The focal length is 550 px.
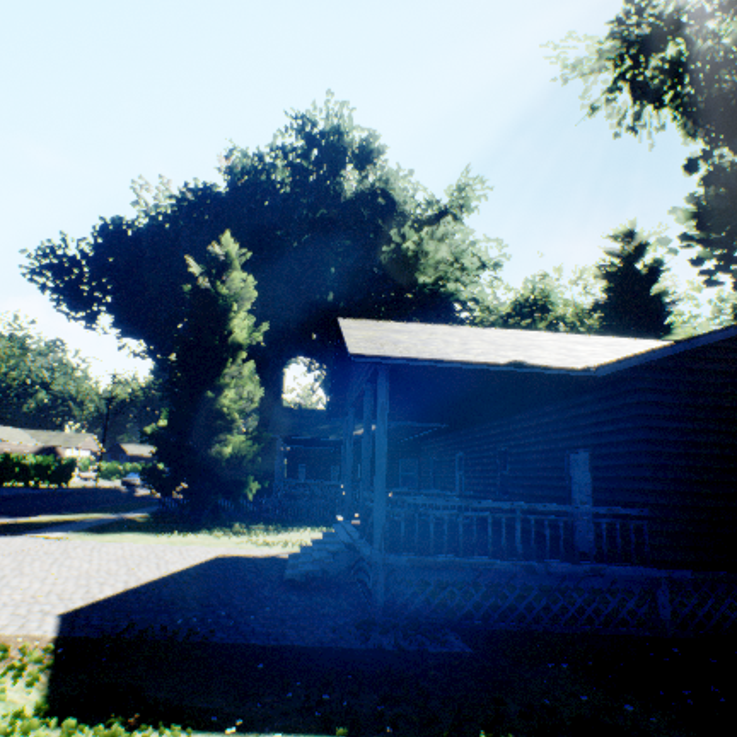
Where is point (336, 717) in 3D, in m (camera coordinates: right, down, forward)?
(-0.35, 3.51, 5.85)

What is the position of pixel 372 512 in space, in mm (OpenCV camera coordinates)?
(38, 2690, 10666)

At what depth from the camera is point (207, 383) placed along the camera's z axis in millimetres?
24811

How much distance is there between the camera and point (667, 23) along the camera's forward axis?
61.1 ft

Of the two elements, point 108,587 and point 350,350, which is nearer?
point 350,350

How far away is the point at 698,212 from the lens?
1840 centimetres

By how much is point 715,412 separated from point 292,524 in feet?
65.9

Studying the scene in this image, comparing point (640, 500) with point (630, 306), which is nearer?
point (640, 500)

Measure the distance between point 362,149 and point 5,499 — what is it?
135 feet

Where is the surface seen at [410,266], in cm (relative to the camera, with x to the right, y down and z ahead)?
(362, -936, 4902)

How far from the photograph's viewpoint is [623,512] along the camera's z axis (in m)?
10.4

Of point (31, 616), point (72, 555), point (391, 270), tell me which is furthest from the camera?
point (391, 270)

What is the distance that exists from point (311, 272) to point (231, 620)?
1429 inches

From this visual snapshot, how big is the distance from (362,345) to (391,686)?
19.0ft

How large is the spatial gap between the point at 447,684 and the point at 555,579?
3.86 meters

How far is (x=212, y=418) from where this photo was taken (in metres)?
25.2

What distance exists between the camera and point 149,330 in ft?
153

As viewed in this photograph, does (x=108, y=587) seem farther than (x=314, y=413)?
No

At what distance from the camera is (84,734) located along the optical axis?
507 cm

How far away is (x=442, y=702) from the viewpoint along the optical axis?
6.38m

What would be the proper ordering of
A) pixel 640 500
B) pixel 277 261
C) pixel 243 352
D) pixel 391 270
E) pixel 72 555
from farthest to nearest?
pixel 391 270 > pixel 277 261 > pixel 243 352 > pixel 72 555 > pixel 640 500

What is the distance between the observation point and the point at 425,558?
9.71 metres

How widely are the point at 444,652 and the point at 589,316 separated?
47573 mm
